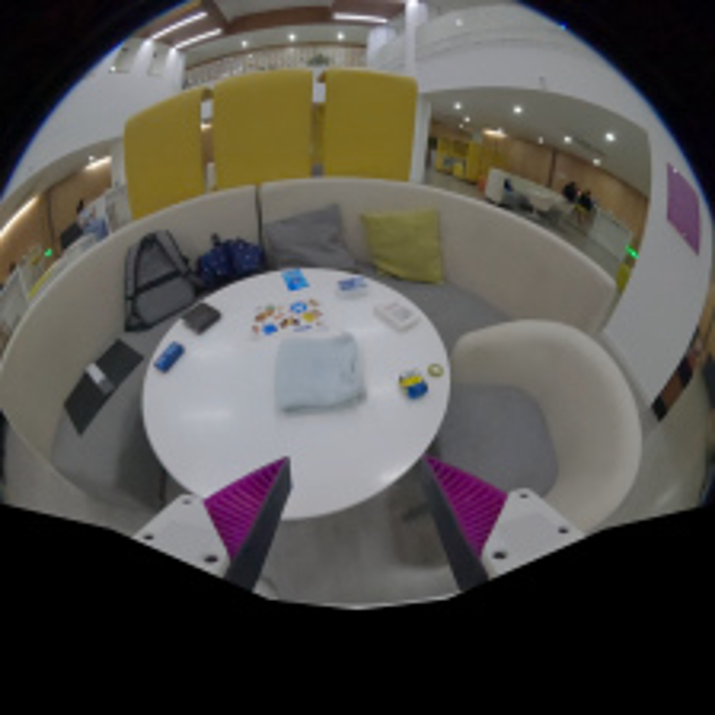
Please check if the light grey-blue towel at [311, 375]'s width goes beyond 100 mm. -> yes
